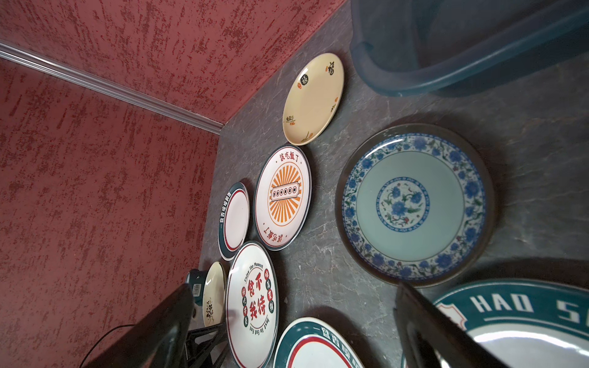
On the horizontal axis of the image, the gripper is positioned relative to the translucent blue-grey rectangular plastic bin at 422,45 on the left.
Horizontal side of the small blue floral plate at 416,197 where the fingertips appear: left
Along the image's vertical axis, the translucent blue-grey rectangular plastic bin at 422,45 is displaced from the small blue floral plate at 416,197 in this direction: up.
